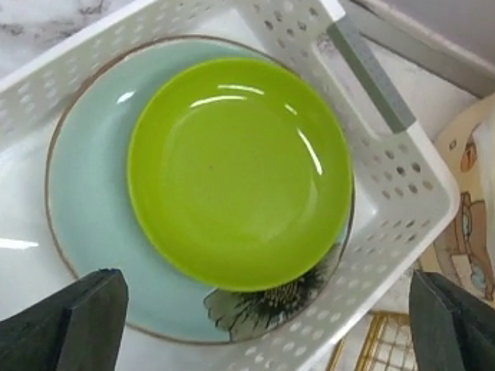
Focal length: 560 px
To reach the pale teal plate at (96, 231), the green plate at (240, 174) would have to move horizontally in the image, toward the left.
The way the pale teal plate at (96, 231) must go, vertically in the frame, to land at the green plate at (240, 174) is up.
